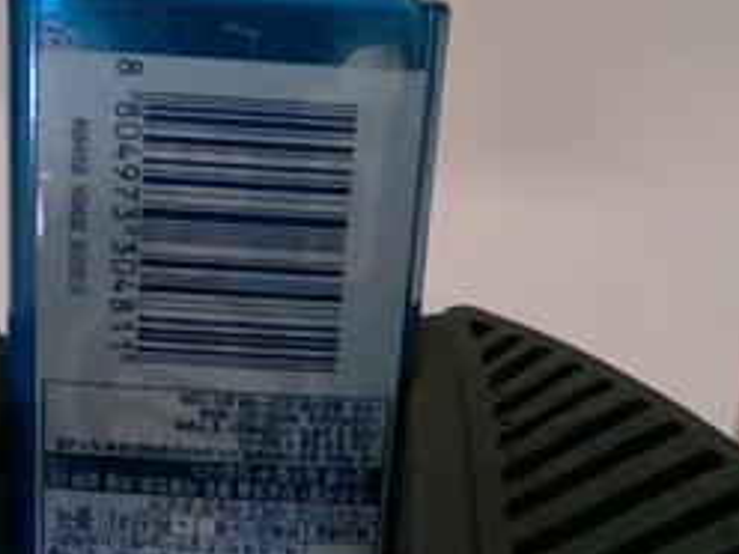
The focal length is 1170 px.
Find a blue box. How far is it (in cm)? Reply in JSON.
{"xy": [224, 525], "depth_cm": 11.7}
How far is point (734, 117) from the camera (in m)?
0.240
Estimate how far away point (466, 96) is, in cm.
23.5
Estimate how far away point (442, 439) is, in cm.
10.2
